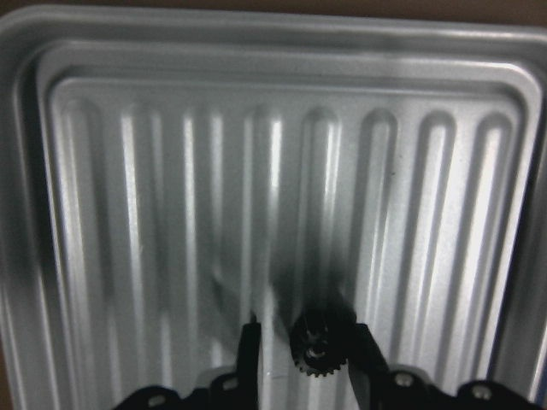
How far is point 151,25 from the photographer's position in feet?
0.392

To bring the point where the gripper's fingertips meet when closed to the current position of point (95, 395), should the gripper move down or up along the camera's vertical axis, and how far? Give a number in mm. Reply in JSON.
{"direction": "down", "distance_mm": 19}

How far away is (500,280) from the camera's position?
0.155 meters

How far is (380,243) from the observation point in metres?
0.149

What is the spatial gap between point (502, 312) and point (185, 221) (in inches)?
5.10

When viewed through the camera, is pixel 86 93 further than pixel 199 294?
No

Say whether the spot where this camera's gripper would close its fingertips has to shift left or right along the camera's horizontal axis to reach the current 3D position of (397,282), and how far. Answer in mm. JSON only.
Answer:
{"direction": "right", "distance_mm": 35}

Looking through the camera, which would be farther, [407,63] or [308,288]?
[308,288]

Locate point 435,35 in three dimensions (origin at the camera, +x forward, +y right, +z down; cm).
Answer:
(12.5, 5.0, -5.3)

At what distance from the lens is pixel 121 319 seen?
153 mm

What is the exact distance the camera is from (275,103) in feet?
0.441

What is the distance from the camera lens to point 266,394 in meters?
0.164

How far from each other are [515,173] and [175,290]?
0.436 ft

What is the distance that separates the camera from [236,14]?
0.118 m

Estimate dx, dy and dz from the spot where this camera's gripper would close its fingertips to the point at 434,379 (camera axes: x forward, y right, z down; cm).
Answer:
(0.5, 5.5, 1.5)

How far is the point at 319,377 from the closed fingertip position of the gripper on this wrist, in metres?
0.015

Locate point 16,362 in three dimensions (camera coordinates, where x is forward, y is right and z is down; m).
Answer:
(0.145, -0.095, 0.058)

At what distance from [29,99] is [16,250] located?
52 millimetres

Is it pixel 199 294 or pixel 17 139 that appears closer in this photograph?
pixel 17 139

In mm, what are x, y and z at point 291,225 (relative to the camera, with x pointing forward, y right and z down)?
(146, 6, 7)

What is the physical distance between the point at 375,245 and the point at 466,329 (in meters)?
0.054

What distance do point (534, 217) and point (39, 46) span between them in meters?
0.181

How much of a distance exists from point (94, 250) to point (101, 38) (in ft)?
0.240

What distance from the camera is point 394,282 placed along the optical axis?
0.503 ft

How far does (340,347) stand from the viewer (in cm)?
14.5
